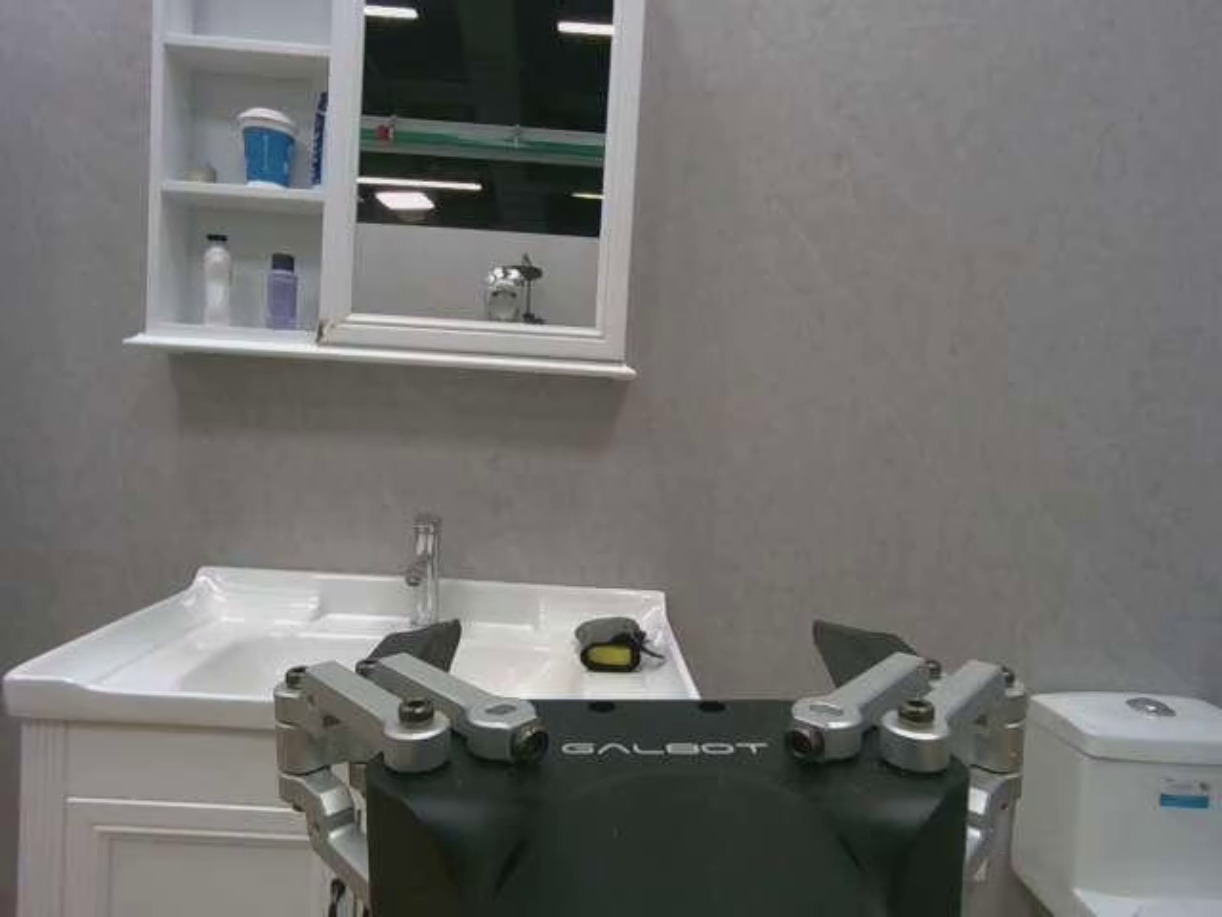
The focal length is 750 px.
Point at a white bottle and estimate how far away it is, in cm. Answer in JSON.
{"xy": [218, 266], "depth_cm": 117.3}
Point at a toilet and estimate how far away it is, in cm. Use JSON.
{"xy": [1117, 822], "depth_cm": 116.8}
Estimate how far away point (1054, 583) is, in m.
1.322
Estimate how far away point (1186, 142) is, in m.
1.267
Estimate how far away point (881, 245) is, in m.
1.270
